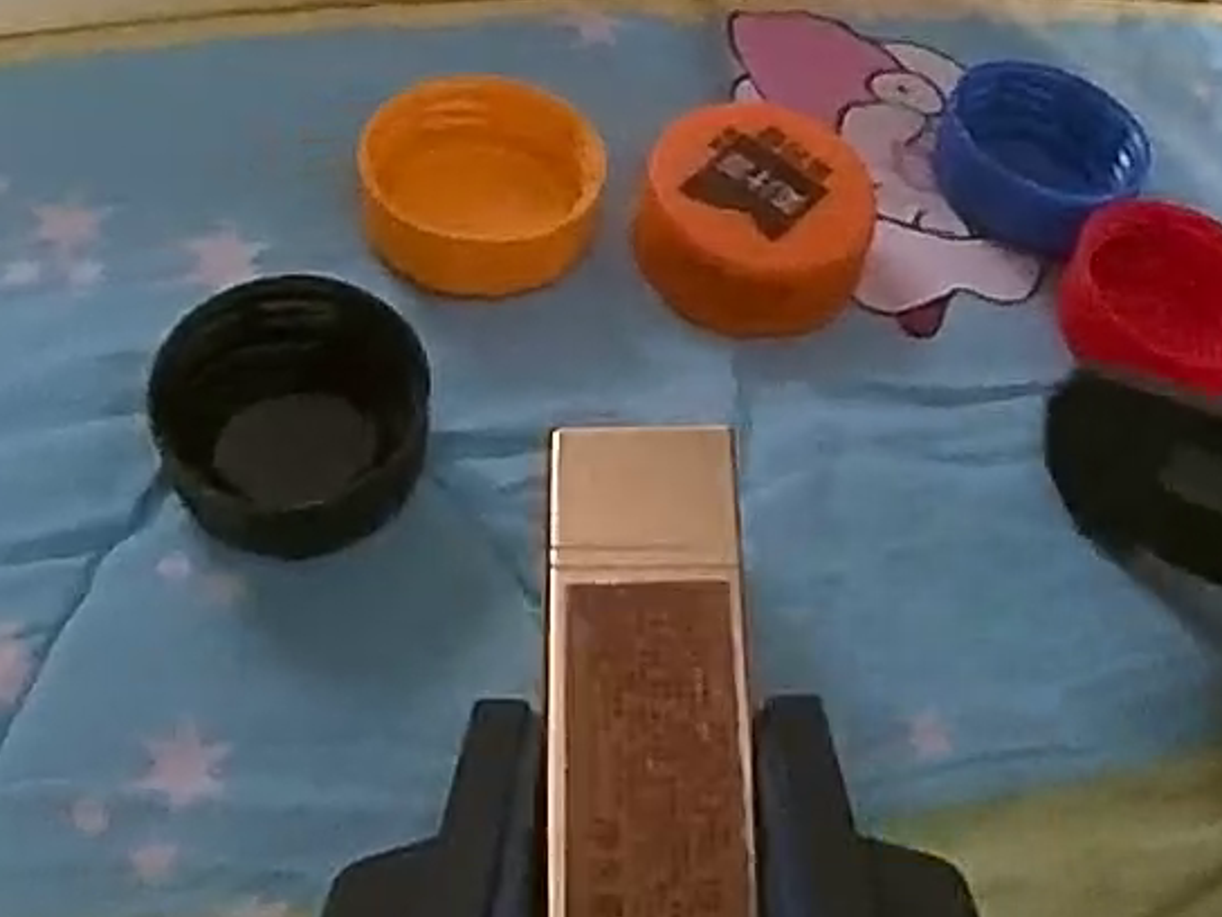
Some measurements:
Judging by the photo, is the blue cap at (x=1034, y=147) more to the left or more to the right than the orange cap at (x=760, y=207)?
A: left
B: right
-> B: right
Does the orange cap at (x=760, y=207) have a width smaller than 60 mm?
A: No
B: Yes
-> B: Yes
